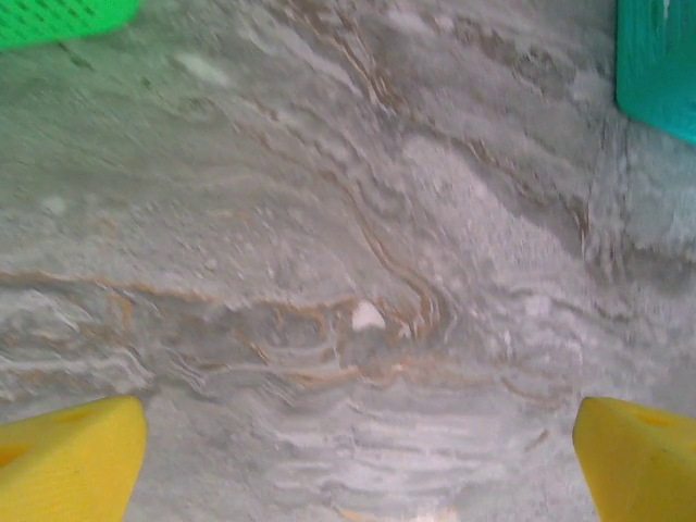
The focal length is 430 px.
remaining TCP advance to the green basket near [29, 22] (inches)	6
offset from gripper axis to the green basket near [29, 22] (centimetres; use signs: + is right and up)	[-16, 9]
